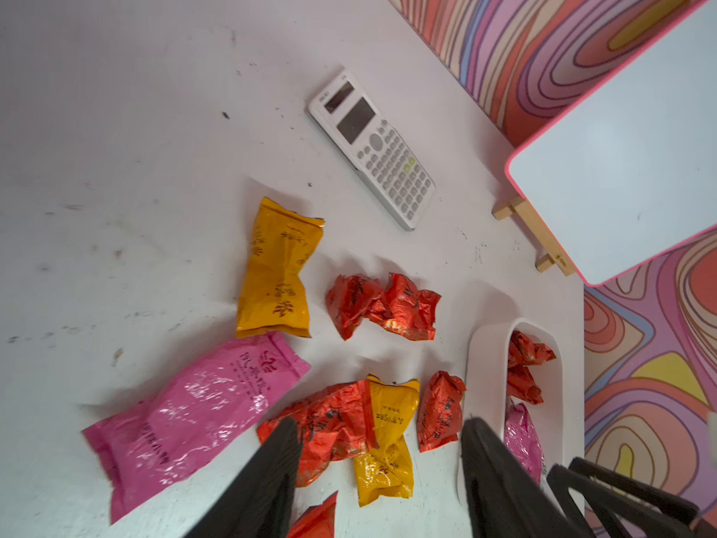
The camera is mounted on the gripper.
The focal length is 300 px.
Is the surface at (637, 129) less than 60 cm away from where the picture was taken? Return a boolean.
True
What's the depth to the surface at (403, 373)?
The camera is 34.1 cm from the surface at (403, 373).
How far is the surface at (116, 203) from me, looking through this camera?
The depth is 21.8 cm.
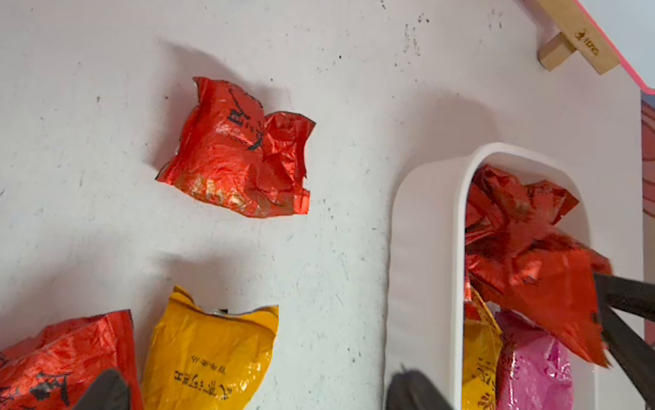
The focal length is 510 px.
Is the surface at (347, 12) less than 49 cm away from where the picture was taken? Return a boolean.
True
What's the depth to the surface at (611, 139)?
The camera is 61.3 cm from the surface at (611, 139).
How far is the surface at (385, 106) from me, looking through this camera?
The depth is 37.0 cm.
